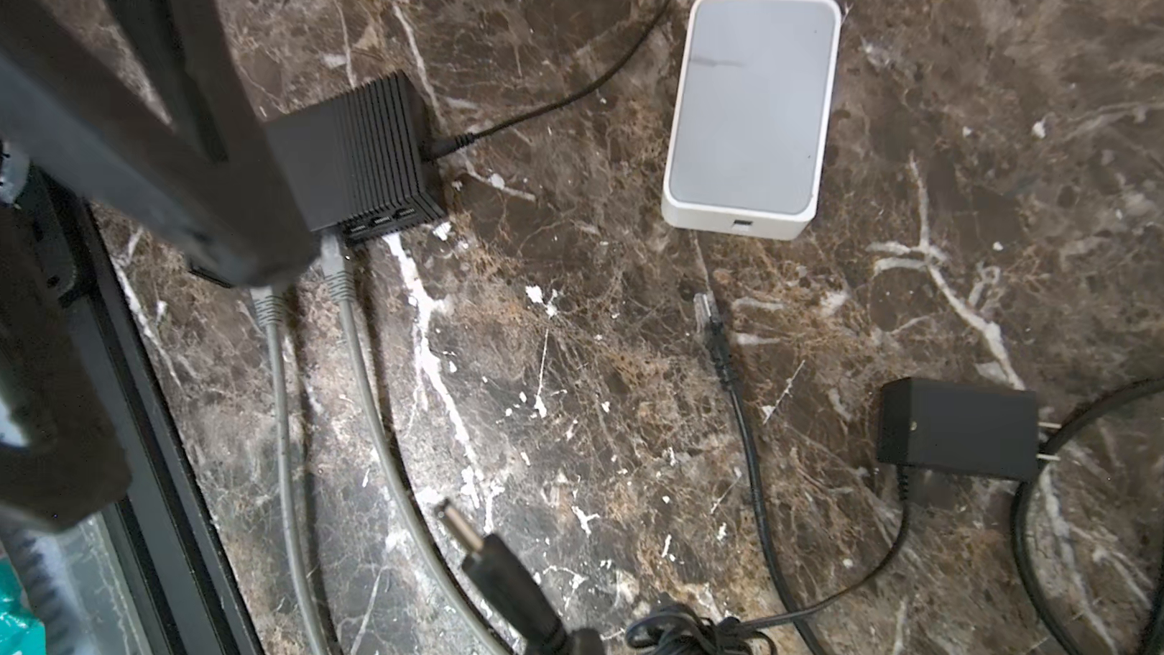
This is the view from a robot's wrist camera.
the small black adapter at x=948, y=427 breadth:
0.03m.
